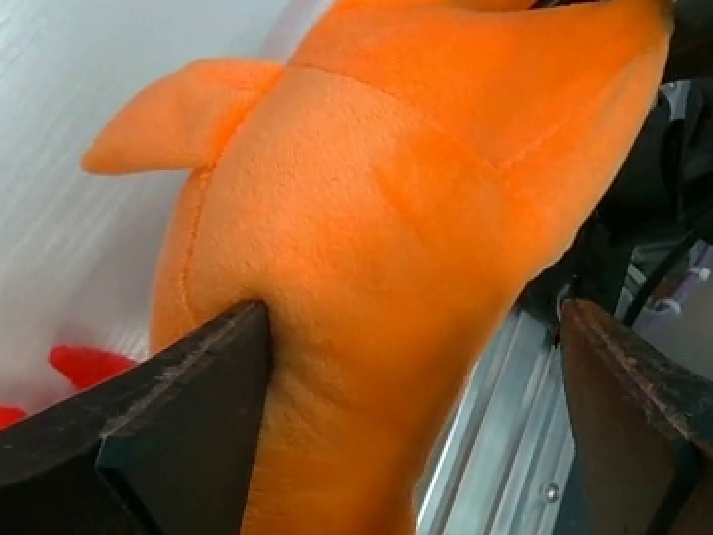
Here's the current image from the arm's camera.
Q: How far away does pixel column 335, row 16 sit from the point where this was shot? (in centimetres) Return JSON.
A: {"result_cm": 18.6}
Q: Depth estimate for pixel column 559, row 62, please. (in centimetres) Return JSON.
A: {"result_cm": 15.9}
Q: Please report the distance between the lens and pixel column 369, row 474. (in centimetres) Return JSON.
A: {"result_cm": 15.4}
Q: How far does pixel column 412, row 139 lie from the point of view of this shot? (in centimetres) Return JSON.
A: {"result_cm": 15.3}
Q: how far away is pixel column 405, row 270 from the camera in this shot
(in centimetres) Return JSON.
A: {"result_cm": 14.9}
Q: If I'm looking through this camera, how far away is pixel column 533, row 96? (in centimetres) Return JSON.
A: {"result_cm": 15.7}
